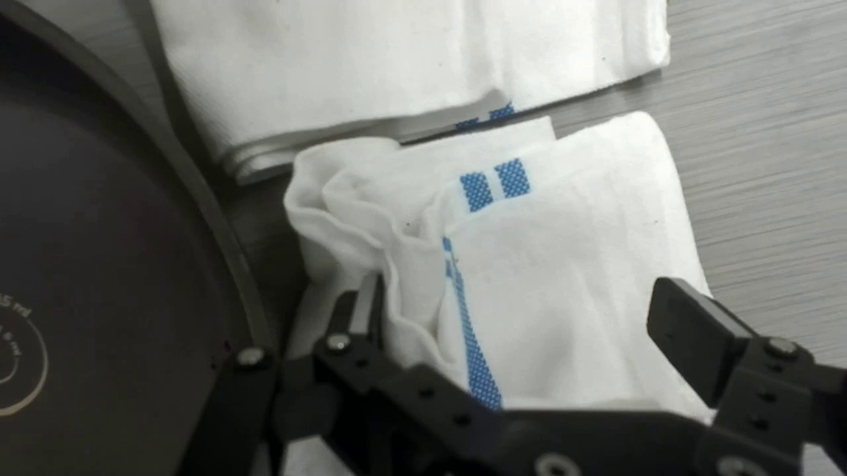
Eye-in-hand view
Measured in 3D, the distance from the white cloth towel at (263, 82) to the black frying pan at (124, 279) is 0.119 meters.
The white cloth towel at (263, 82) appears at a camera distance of 0.181 meters.
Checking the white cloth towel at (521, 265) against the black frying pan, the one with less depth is the white cloth towel.
